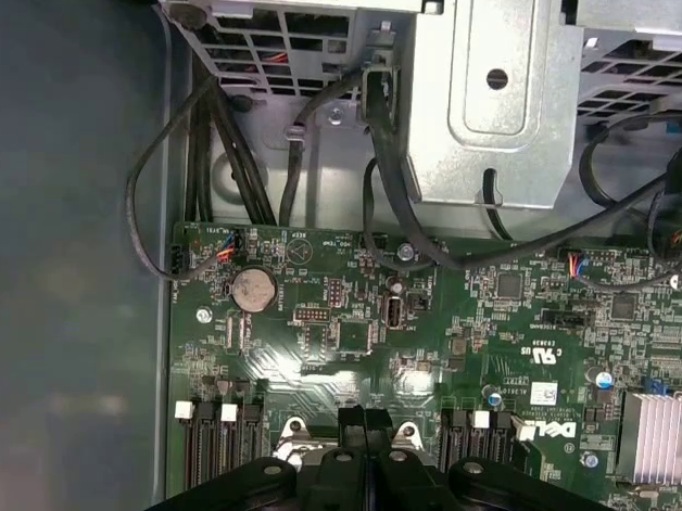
Input: How far is the surface at (461, 189) from me, looking through this camera in centimeters?
Output: 12.5
Input: Based on this photo, what's the distance between the surface at (657, 317) and the surface at (175, 270) in centimeters?
Output: 23.9
Input: closer to camera: the surface at (7, 357) or the surface at (175, 270)?
Output: surface at (7, 357)
Input: The surface at (657, 317) — depth in centimeters?
Output: 21.4
Input: the surface at (532, 122) further than 20 centimeters from cam
Output: No
Input: How far from the camera would you say the surface at (84, 15) is in centimeters?
Output: 12.8
Input: How far is the surface at (28, 441) from me, looking through this camera in centimeters?
Output: 11.2
Input: The surface at (84, 15) is how far from the surface at (7, 357) in centimeters?
Output: 10.0
